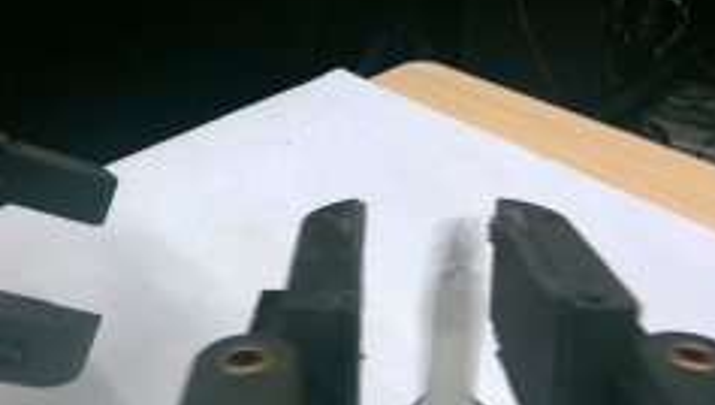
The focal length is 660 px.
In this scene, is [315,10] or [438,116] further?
[315,10]

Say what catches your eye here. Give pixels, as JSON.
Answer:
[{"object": "stick", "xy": [448, 355]}]

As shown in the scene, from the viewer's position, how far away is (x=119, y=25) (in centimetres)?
106.5

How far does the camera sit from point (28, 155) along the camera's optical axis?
0.804ft

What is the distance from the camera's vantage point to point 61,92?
40.75 inches

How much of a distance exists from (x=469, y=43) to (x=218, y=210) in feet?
4.062

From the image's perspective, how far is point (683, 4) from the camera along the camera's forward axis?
170.3 centimetres

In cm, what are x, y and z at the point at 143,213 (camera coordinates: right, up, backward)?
(-12.4, -0.6, -38.2)

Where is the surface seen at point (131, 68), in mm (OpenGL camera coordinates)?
(-378, 224, -1106)

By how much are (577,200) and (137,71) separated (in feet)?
3.022

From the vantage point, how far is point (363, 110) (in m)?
0.475

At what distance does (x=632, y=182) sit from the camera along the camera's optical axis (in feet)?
1.363

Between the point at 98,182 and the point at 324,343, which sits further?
the point at 98,182

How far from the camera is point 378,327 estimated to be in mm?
301

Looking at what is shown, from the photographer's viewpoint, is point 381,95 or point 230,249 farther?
point 381,95

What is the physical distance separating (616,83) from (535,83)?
22.5cm

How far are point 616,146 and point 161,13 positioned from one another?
87.9cm

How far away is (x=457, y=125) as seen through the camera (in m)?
0.453
